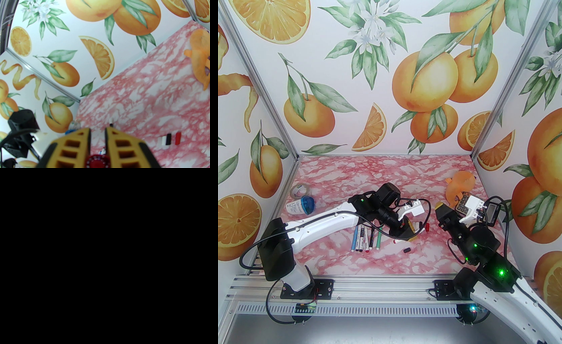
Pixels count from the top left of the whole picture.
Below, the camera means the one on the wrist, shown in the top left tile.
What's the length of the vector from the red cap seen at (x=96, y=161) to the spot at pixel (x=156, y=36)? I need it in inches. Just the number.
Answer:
25.5
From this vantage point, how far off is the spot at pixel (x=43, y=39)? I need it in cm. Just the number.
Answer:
65.4
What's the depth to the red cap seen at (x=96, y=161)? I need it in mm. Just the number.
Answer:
53
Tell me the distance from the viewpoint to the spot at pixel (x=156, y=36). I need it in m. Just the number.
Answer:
0.526
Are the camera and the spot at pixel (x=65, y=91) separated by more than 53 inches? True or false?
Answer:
false
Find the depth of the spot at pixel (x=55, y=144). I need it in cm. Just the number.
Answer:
5.7
